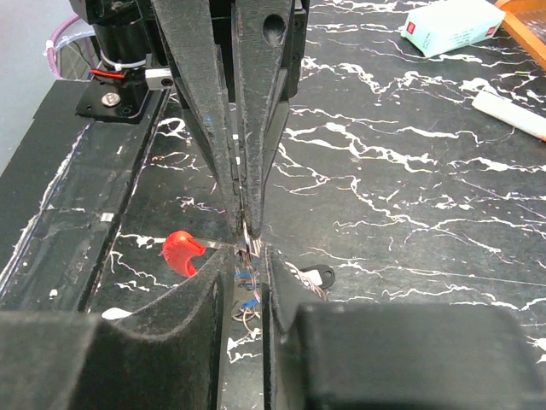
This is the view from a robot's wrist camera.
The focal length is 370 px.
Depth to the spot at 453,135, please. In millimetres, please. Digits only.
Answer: 394
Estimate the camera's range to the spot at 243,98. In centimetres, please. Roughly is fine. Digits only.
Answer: 13
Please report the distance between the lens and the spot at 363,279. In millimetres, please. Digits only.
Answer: 298
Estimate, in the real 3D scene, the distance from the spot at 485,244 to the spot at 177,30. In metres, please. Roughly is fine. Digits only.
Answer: 0.31
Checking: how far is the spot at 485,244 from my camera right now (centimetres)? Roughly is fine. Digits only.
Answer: 32
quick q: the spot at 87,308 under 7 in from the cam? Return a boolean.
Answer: false
